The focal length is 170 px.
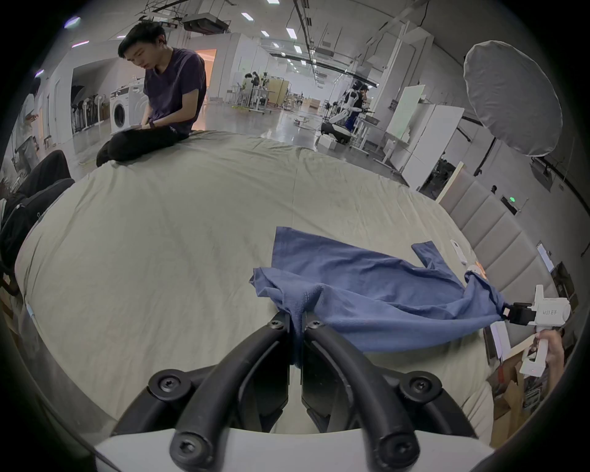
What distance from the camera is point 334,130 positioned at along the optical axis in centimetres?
323.0

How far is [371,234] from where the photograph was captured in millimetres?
468

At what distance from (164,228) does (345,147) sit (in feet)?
12.67

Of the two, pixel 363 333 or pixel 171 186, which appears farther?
pixel 171 186

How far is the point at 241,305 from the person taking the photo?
0.24m

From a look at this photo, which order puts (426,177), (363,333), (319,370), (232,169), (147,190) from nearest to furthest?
1. (319,370)
2. (363,333)
3. (147,190)
4. (232,169)
5. (426,177)

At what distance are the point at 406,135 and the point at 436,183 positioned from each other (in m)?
1.83

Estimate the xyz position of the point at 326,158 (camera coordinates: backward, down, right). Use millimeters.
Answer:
(-849, -413, 165)

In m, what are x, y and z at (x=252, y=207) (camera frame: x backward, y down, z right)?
(-0.407, -0.070, -0.103)

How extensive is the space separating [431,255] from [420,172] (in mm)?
2723

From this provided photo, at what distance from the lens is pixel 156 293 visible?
0.678 feet

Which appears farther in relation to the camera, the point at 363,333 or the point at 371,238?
the point at 371,238

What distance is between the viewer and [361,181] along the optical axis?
75.1 centimetres

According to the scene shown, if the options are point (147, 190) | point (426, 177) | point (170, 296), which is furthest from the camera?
point (426, 177)

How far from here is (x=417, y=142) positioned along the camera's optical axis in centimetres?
249.7

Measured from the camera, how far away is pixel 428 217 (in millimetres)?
736

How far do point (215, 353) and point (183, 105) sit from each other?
916 mm

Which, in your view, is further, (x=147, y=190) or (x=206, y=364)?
(x=147, y=190)

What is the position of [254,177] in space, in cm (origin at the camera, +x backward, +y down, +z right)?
(-51.3, -18.6, -12.6)

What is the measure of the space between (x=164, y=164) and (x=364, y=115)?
418.0cm

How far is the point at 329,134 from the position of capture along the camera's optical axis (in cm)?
332.9

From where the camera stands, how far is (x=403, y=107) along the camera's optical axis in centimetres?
278.0

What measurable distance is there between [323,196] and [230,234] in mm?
322
